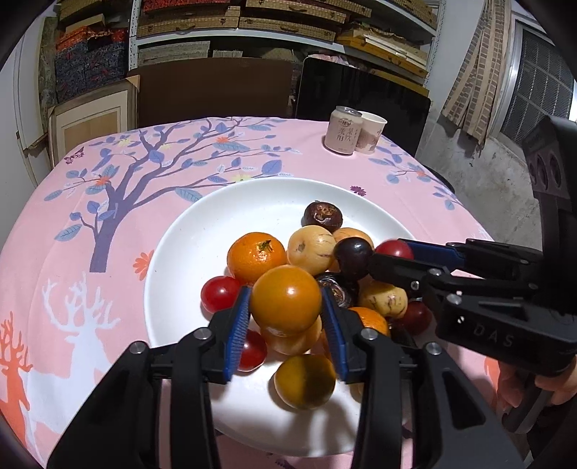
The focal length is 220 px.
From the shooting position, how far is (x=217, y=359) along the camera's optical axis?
67 mm

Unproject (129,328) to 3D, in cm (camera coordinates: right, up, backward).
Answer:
(-12.5, -7.3, -13.5)

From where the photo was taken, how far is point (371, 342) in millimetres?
70

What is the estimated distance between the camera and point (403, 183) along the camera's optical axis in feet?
1.230

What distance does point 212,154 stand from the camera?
1.097ft

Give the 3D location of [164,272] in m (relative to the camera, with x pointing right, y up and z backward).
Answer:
(-0.090, -0.026, -0.146)

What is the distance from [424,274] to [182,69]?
1.263 m

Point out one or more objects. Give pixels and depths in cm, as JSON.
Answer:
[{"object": "white plate", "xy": [202, 252], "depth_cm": 18.4}, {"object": "glossy orange fruit", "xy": [286, 299], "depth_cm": 9.9}]

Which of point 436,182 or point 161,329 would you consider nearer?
point 161,329

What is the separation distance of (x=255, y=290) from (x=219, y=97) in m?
1.185

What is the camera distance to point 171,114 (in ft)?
3.013

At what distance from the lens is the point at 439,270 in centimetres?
9.6

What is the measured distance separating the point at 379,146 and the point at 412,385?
54.5 centimetres

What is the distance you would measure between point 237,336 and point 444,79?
1906 mm

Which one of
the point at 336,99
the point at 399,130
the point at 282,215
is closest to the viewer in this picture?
the point at 282,215

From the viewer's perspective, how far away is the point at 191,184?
27.0 cm

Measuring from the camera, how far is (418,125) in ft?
4.186
